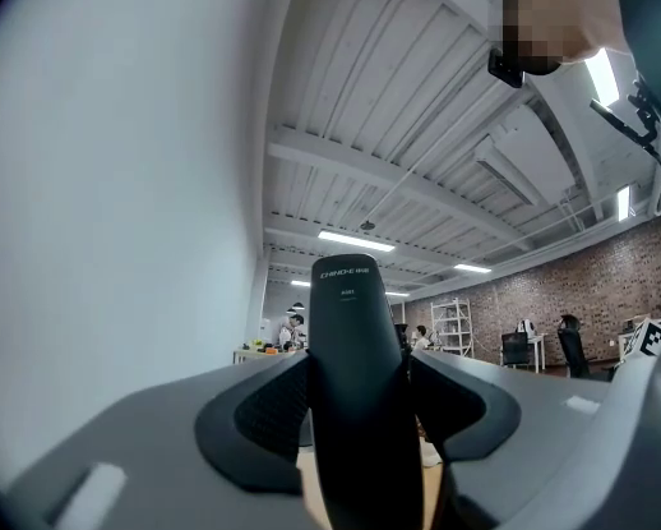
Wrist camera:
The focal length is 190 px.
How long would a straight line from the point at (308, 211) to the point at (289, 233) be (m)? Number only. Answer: 0.53
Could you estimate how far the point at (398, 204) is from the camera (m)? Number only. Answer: 2.88
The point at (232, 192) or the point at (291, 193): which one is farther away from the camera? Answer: point at (291, 193)
